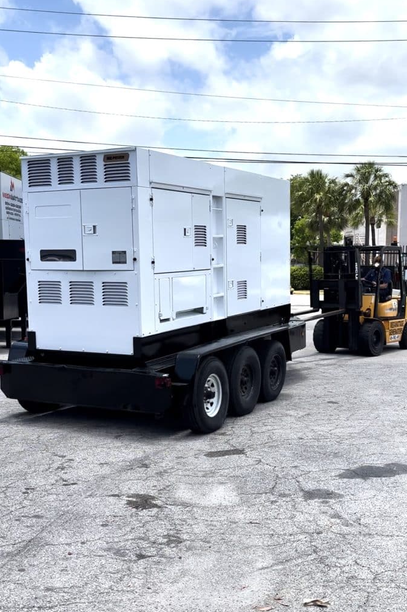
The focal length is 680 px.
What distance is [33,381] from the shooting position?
804cm

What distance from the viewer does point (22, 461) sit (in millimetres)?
6720

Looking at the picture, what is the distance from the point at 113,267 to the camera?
7423mm

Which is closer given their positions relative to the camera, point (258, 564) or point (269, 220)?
point (258, 564)

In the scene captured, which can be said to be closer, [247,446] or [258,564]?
[258,564]

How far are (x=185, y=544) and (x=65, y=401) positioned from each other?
3475mm

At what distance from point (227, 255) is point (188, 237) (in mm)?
1022

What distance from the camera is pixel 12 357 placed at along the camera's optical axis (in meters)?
8.45

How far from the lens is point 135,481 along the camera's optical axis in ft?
19.9

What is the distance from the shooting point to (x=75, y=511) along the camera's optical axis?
17.6 feet

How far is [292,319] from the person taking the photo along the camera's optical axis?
11.3 metres

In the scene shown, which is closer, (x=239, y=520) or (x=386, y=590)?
(x=386, y=590)

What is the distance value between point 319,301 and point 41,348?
7.33 meters

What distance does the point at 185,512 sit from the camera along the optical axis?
5.35 meters

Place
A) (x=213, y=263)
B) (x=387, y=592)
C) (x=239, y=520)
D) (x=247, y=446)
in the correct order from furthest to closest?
(x=213, y=263)
(x=247, y=446)
(x=239, y=520)
(x=387, y=592)

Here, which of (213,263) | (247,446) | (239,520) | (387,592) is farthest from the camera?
(213,263)

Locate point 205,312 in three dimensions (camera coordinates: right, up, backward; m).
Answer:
(0.03, -0.08, -8.49)

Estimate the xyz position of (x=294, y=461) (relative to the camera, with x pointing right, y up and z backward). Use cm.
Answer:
(89, -152, -667)

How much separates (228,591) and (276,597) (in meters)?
0.29

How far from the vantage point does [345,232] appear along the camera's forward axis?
6521cm

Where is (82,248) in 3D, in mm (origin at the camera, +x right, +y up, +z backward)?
(-1357, 645, -7618)

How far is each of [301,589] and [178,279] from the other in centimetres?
439

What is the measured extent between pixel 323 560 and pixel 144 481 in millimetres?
2065
